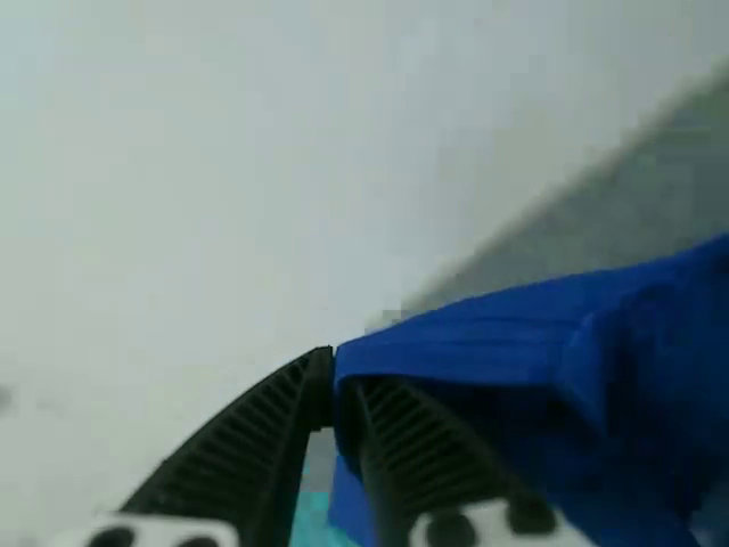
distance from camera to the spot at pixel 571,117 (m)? It's roughly 0.49 metres from the lens.
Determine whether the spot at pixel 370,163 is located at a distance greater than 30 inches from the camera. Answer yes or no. No.
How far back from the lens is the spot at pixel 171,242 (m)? I'd estimate 0.44 metres.
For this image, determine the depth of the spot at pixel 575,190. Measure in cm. Its depth is about 51 centimetres.
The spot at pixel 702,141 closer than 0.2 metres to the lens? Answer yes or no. No.
